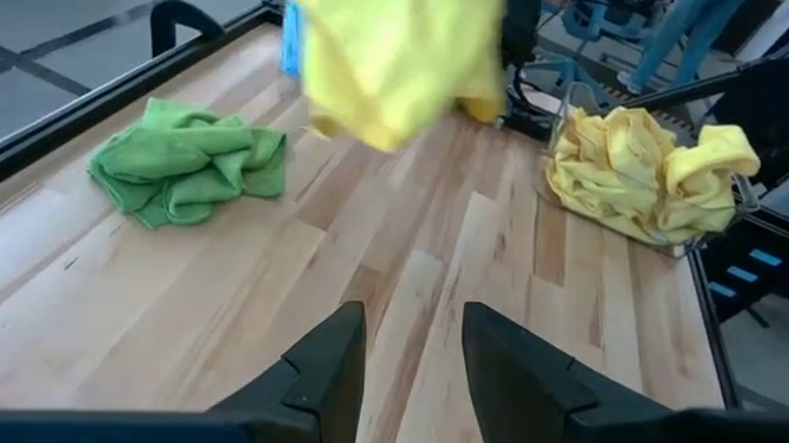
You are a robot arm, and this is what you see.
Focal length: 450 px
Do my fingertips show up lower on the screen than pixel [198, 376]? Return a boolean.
False
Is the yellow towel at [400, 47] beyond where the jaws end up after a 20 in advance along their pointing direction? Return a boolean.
False
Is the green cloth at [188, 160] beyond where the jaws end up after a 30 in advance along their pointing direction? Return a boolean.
False
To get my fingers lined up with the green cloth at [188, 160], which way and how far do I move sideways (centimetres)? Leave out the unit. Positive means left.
19.1
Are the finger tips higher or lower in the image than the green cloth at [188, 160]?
Lower
